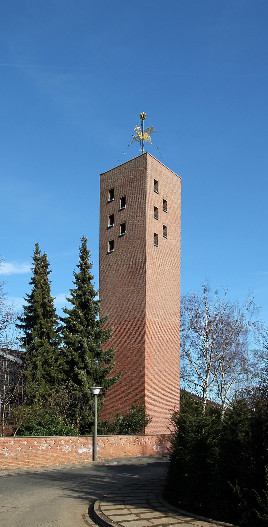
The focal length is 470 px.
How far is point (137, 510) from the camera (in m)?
9.062
